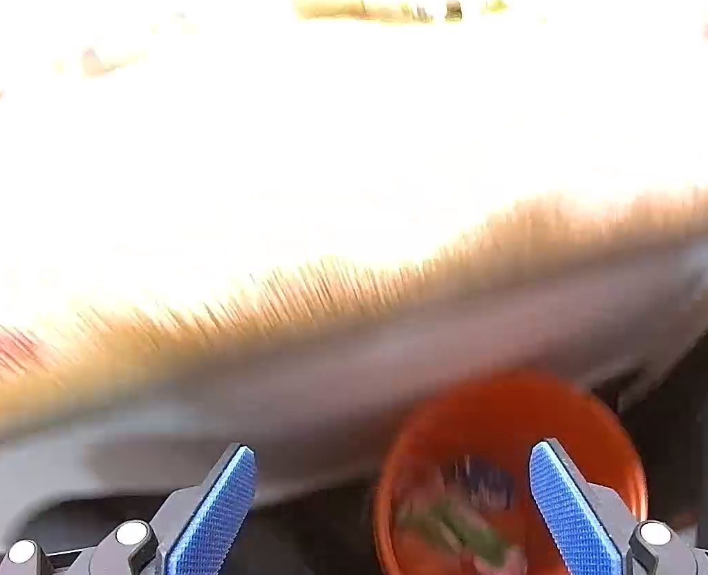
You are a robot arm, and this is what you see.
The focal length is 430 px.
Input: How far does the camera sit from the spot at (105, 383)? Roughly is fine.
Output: Close to 13 centimetres.
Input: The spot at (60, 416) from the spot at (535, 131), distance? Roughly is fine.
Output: Looks like 21 centimetres.
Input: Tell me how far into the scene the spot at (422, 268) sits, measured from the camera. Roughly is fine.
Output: About 14 centimetres from the camera.
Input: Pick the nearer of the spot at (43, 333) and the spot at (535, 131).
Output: It's the spot at (43, 333).
